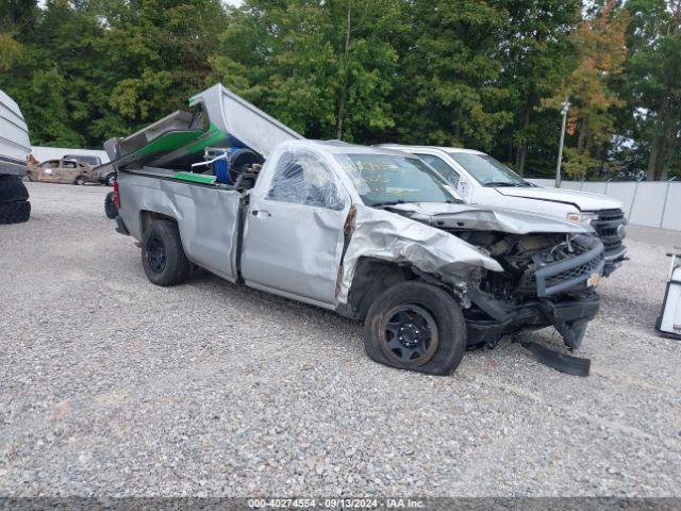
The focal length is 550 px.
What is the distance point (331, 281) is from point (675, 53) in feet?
108

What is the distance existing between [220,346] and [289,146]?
6.86 ft

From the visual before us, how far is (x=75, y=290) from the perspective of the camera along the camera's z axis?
6438 millimetres

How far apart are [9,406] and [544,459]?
337 cm

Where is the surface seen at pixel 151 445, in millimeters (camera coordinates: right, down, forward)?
(-1093, 1100, 3197)

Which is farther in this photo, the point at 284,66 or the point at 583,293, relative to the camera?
the point at 284,66

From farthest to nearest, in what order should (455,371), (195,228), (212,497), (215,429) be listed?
(195,228)
(455,371)
(215,429)
(212,497)

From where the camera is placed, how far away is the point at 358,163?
5238 mm

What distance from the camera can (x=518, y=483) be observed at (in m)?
3.03

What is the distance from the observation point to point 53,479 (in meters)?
2.86

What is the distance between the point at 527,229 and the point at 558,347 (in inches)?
67.5

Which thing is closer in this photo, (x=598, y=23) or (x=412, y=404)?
(x=412, y=404)

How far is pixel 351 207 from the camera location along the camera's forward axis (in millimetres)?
4676

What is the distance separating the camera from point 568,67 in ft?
98.0

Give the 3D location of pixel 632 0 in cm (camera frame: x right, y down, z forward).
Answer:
(1737, -1515, 3284)

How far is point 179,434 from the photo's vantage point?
131 inches

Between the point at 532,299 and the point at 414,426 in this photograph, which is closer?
the point at 414,426

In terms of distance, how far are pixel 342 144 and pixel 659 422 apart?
12.4 ft

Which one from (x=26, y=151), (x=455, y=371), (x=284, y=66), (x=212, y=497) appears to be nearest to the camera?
(x=212, y=497)

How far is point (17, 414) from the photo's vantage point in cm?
347

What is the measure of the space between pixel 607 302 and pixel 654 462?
14.6ft

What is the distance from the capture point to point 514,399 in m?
4.03

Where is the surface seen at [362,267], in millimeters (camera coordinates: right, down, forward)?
(182, 102, 4602)
